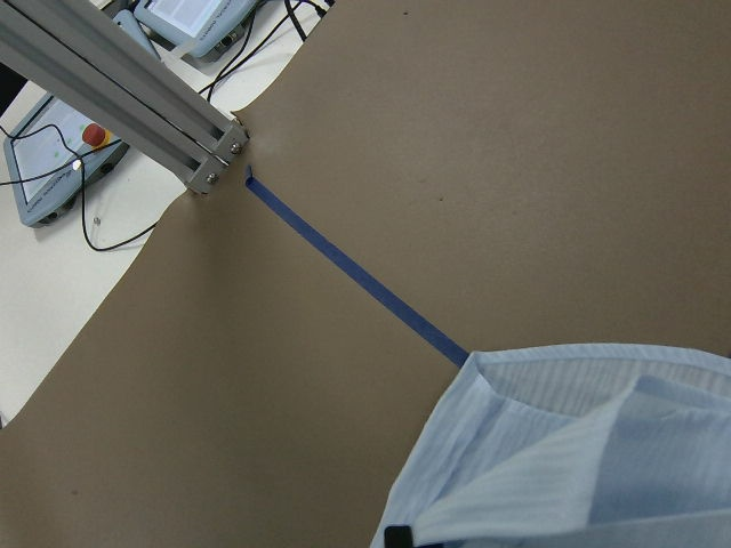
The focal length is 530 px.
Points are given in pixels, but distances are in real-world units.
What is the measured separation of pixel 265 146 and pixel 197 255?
108 millimetres

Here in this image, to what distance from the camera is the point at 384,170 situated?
38.4cm

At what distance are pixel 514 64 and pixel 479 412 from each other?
0.235 meters

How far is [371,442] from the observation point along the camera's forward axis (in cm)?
31.9

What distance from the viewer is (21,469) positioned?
0.454m

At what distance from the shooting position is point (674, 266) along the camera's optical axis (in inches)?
10.87

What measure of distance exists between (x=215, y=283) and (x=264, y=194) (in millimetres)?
82

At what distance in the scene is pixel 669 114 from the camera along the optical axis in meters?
0.303

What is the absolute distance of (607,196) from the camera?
304 mm

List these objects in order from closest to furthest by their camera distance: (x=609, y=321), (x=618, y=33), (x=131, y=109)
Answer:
(x=609, y=321) < (x=618, y=33) < (x=131, y=109)

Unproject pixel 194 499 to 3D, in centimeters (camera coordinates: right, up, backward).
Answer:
(-11.9, -15.7, -36.4)

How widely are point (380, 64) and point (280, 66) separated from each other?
0.255 m

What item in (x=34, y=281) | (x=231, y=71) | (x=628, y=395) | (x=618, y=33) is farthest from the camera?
(x=34, y=281)

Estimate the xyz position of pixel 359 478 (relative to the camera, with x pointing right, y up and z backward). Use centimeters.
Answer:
(-0.5, -12.3, -31.4)

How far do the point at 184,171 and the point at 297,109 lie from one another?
107 mm

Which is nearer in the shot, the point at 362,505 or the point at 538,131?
the point at 362,505

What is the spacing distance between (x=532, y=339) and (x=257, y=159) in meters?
0.273

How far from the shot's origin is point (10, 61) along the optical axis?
31.5cm

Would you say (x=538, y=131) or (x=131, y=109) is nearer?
(x=538, y=131)

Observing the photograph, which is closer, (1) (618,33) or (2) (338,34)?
(1) (618,33)

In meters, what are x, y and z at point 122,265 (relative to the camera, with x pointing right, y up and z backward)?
(-0.302, 0.008, -0.652)

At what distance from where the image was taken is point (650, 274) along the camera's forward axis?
0.919ft

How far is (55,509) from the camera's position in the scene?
0.421 meters
